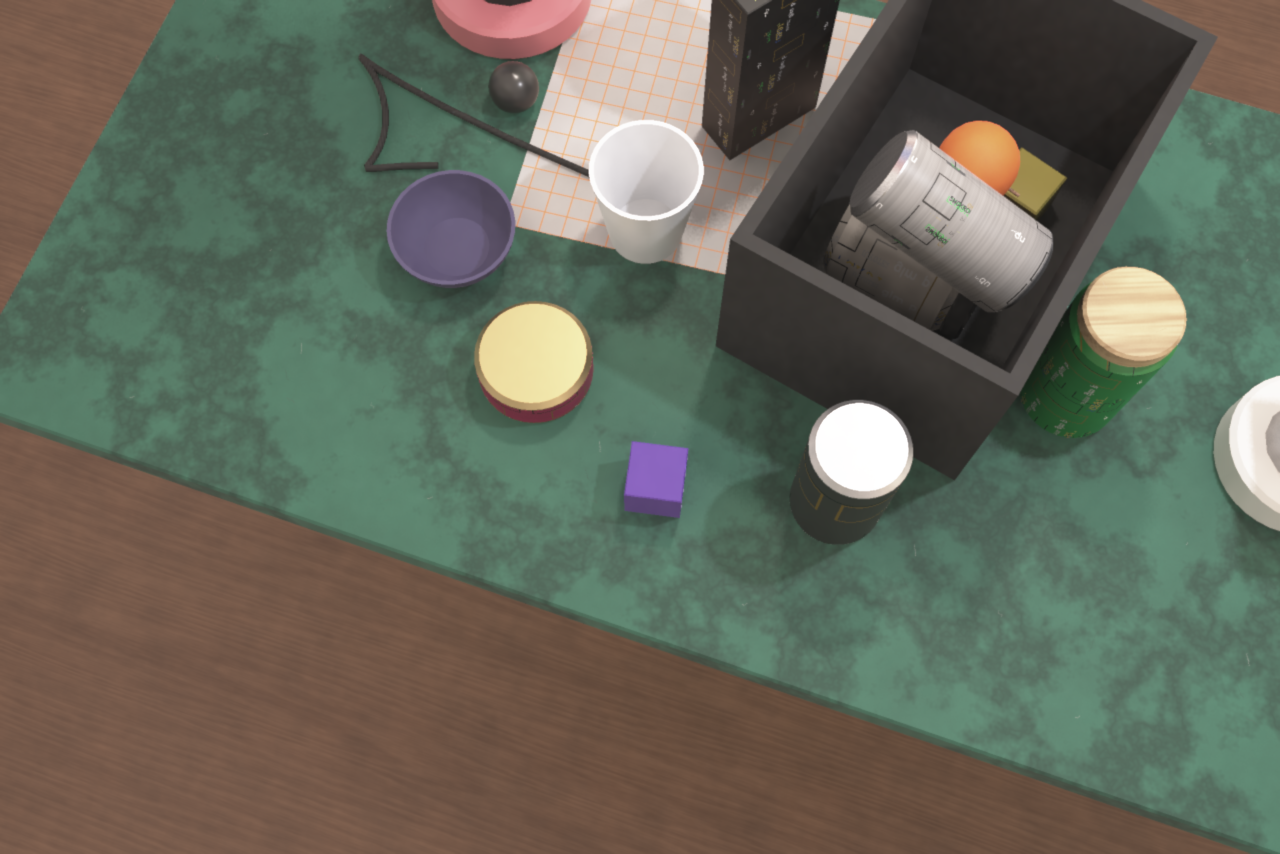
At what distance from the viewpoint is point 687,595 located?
0.928m

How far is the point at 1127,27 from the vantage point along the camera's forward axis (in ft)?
2.967

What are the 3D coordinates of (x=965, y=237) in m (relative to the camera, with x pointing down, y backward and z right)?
(-0.120, -0.841, 0.206)

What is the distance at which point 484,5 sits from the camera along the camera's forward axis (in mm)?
1052

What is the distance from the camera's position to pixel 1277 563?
36.84 inches

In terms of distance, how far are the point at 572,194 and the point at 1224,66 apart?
1352 millimetres

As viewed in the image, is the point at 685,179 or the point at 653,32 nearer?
the point at 685,179

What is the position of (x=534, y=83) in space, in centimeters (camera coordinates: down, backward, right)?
(-26.8, -103.5, -8.2)

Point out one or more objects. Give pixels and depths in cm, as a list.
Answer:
- can (951,222): 83.8 cm

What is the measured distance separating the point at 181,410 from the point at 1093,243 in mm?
645

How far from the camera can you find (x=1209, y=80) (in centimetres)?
195.5

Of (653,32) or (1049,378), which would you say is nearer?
(1049,378)

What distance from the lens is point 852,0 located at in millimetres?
1096

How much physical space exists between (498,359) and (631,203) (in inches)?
6.87

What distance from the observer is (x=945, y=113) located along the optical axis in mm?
1056

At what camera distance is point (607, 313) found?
39.40 inches

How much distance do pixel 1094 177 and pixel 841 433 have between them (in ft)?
1.183

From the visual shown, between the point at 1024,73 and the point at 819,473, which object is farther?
the point at 1024,73
